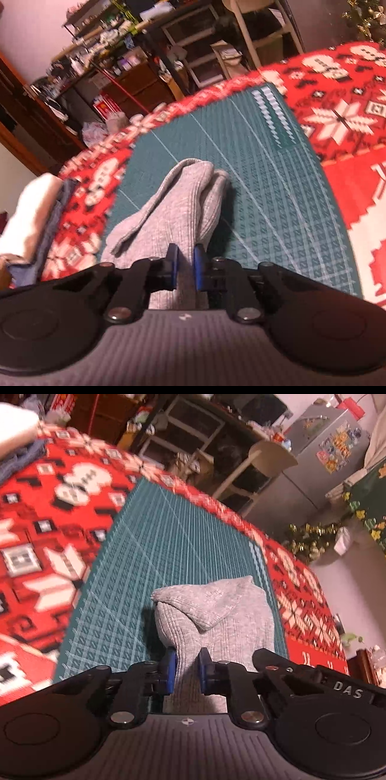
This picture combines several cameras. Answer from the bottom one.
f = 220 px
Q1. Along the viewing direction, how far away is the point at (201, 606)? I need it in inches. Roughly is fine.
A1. approx. 7 in

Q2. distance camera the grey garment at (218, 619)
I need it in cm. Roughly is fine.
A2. approx. 18 cm

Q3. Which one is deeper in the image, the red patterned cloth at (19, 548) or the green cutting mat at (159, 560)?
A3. the green cutting mat

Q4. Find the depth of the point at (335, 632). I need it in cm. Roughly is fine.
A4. approx. 52 cm

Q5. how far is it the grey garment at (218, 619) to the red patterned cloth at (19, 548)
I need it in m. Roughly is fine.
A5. approx. 0.20 m

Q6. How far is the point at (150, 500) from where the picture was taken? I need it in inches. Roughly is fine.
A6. approx. 13 in

